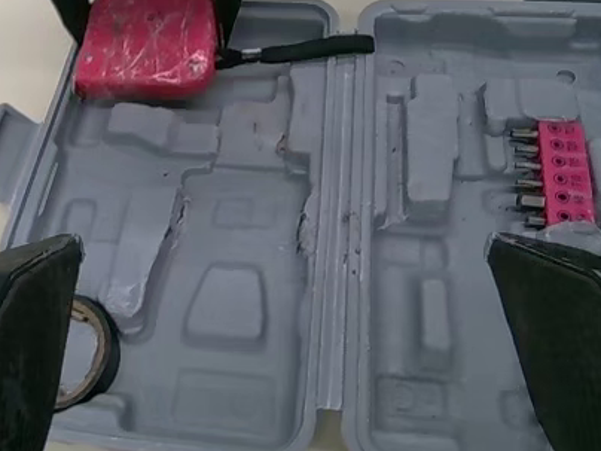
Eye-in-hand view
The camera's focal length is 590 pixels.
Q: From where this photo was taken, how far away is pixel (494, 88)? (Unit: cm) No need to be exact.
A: 24 cm
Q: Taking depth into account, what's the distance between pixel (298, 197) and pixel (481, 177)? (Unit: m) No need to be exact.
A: 0.07 m
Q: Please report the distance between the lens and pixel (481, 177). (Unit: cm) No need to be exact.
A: 23 cm
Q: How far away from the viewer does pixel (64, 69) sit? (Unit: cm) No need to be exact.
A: 25 cm
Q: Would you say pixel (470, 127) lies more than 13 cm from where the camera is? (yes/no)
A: yes
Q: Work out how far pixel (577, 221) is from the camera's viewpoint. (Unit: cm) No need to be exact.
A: 21 cm
